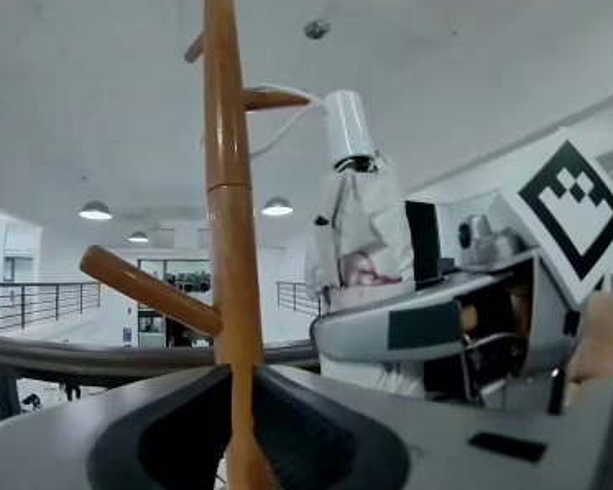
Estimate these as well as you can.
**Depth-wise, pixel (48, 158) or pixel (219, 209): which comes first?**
pixel (219, 209)

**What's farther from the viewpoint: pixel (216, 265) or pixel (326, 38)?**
pixel (326, 38)

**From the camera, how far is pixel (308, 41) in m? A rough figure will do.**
2.4

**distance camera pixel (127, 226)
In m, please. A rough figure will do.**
5.6

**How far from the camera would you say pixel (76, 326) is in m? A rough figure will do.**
4.4

